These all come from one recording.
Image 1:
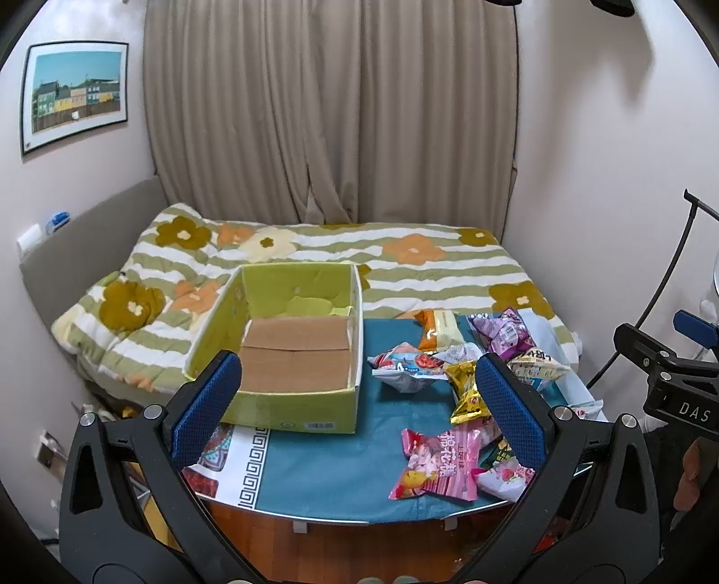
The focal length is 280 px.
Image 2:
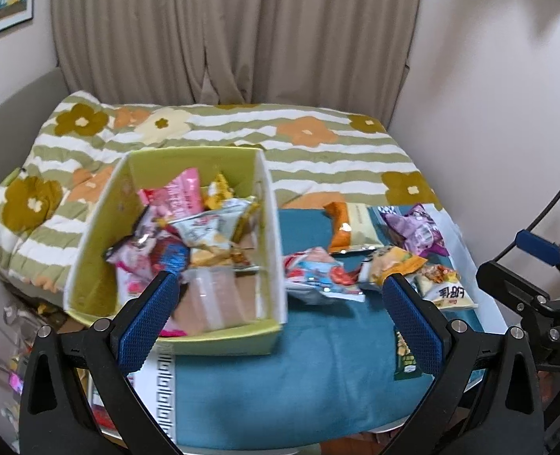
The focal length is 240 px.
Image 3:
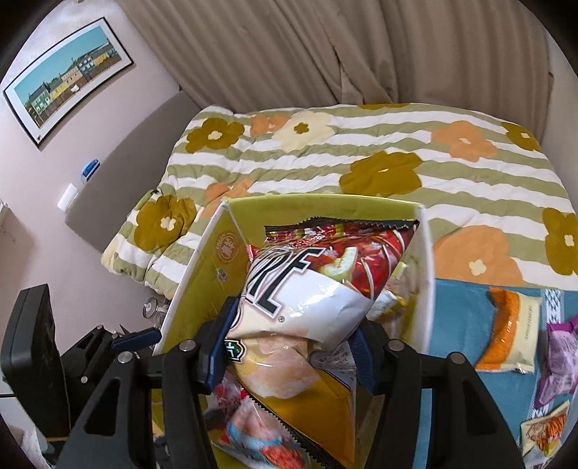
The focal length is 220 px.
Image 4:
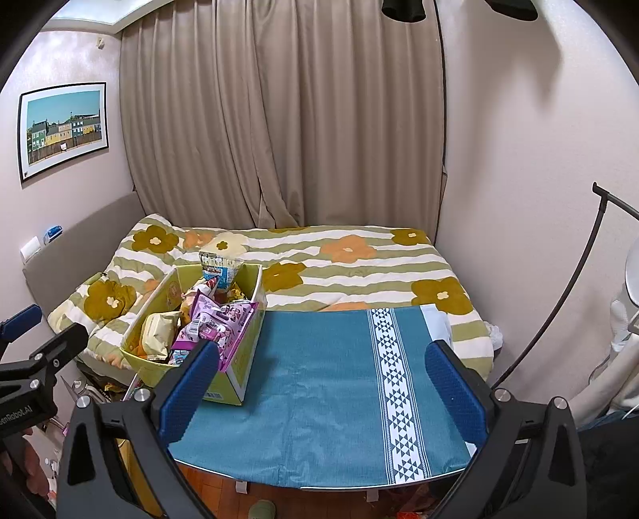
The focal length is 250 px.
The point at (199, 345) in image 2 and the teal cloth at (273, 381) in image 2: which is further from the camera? teal cloth at (273, 381) in image 2
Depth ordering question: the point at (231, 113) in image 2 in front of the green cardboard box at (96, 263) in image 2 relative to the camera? nope
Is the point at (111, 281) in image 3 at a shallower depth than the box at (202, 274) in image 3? nope
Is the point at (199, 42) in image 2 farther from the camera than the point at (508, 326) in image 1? yep
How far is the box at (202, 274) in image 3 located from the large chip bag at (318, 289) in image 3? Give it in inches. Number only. 8.7
